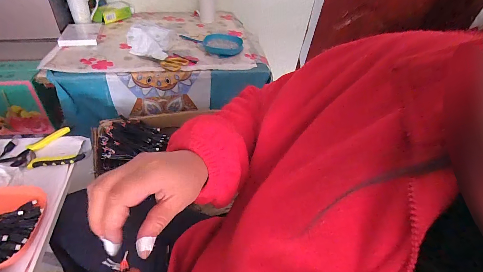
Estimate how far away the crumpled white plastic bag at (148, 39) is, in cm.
85.7
